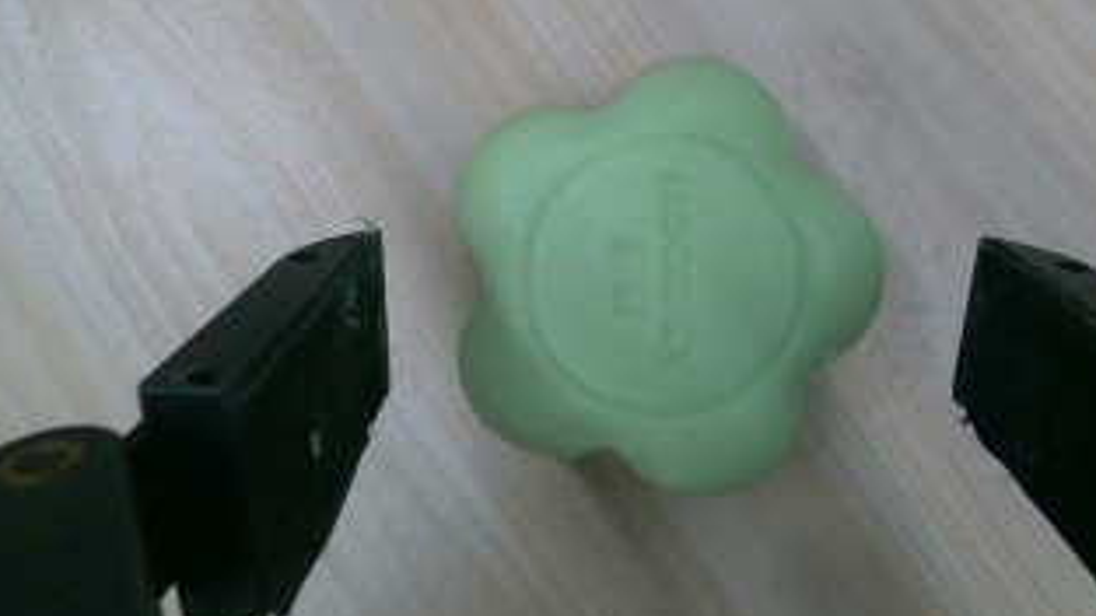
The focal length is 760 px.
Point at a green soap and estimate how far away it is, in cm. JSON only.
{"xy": [677, 260], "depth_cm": 10.3}
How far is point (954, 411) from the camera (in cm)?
13.7
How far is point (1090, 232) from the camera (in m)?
0.139
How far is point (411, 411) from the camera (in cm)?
13.5
